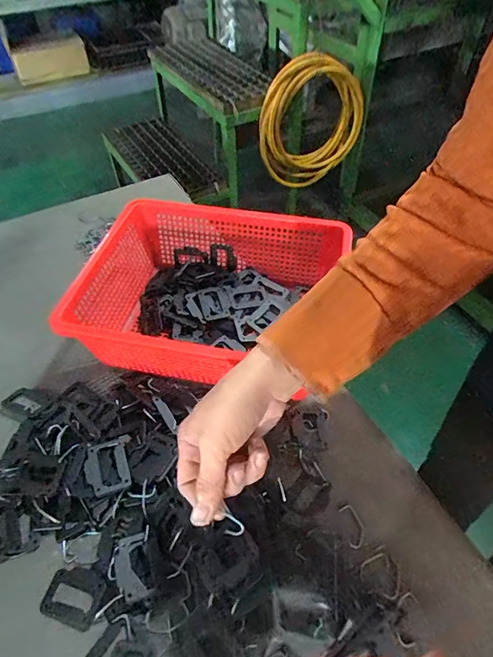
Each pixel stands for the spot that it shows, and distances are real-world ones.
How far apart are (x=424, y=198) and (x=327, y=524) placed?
11.74 inches

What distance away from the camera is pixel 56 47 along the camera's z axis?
2194mm

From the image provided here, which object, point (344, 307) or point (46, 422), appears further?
point (46, 422)

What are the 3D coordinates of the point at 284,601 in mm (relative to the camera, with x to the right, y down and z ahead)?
(27, 192, 294)

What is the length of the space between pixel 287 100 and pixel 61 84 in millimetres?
1624

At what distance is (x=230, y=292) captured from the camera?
0.564m

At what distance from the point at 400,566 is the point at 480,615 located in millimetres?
69

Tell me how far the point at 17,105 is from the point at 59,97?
0.215m

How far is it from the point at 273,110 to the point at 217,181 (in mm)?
294

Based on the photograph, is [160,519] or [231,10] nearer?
[160,519]

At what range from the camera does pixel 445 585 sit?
1.205 feet

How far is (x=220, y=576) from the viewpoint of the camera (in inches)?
13.77

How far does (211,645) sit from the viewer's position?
33.9cm

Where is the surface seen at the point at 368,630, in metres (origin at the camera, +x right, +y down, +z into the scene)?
(0.098, 0.243, 0.336)

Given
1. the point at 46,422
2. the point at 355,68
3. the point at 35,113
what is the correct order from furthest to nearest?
the point at 35,113 > the point at 355,68 > the point at 46,422

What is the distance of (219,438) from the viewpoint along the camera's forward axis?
284 mm

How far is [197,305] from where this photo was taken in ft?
1.768

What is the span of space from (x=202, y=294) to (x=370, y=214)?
170.7cm

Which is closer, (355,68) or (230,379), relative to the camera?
(230,379)

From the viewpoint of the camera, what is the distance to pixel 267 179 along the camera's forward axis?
5.279ft

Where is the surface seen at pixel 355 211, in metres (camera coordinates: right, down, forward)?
(0.519, -0.557, 1.981)

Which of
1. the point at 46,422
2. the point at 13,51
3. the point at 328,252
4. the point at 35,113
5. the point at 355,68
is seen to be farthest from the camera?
the point at 35,113

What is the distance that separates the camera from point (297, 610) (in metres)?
0.290
